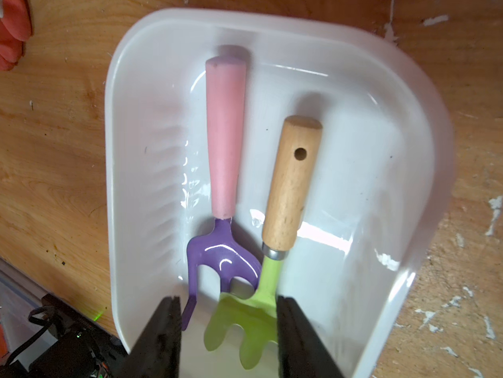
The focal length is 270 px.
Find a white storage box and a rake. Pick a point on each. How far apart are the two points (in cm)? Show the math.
White storage box: at (377, 160), depth ≈ 15.6 cm
Rake: at (292, 180), depth ≈ 15.9 cm
Gap in the image plane ≈ 5.0 cm
Depth gap = 15.9 - 15.6 = 0.3 cm
Straight-line distance = √(gap in the image plane² + depth gap²) = √(5.0² + 0.3²) = 5.0 cm
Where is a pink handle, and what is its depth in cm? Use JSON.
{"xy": [225, 143], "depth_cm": 17.6}
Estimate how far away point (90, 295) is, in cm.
35.1
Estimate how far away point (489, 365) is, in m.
0.156
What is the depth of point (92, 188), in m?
0.290
